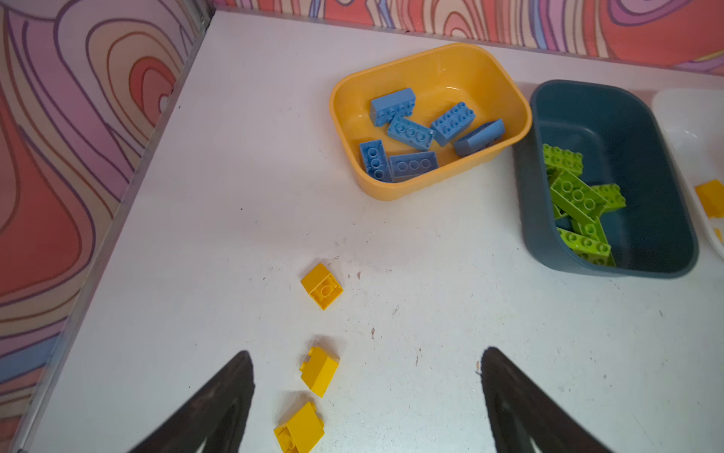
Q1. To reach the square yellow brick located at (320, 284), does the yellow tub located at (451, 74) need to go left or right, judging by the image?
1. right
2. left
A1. 2.

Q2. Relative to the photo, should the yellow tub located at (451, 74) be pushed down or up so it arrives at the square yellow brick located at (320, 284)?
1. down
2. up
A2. 1.

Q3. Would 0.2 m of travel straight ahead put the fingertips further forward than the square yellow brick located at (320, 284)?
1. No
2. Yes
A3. 2.

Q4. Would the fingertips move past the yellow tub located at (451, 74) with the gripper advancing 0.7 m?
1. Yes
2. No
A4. 1.

